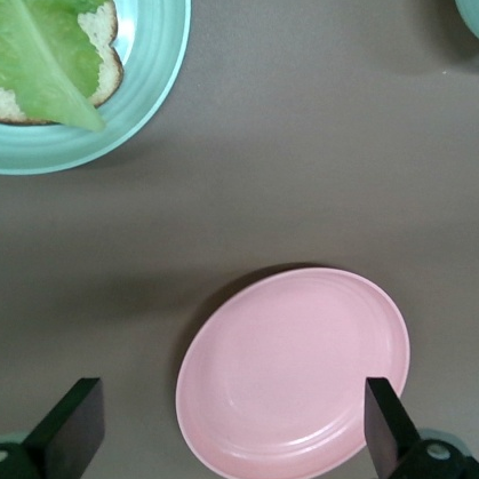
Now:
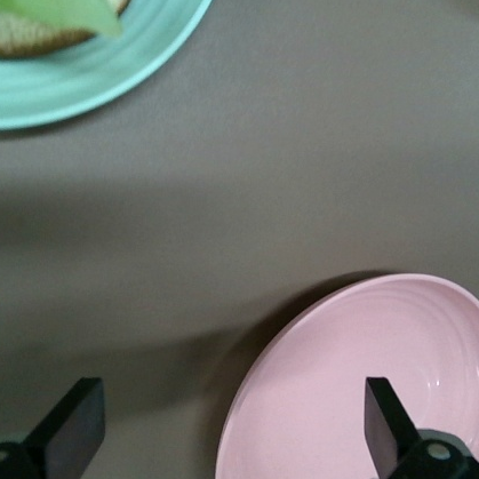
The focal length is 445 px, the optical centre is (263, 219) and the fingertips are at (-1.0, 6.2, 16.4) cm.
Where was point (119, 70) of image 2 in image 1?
[114, 130]
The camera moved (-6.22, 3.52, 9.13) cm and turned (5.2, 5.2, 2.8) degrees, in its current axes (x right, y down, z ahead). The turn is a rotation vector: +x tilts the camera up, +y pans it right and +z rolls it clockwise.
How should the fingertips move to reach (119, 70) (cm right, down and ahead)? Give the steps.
Same point in image 1: (114, 130)
Lens distortion: small
With the camera's turn undone = (114, 130) rotated by (-5.2, -5.2, -2.8) degrees = (67, 177)
Parallax in y = 177 - 70 = 107 px
Pixels from centre = 177 - 219 = -42 px
Depth = (focal length * move down - pixels from centre * move ahead) / parallax = (445 * 3.52 - (-42) * 9.13) / 107 = (1566.4 - (-383.46)) / 107 = 1949.86 / 107 = 18.2 cm
Right of the camera = (x - centre x) * depth / focal length = (119 - 263) * 18.2 / 445 = -5.9 cm
Down from the camera = (y - centre y) * depth / focal length = (70 - 219) * 18.2 / 445 = -6.1 cm
From the fingertips = (right, down, depth) - fingertips = (-5.9, -6.1, 18.2) - (-1.0, 6.2, 16.4) = (-4.9, -12.3, 1.8) cm
Between the fingers? no
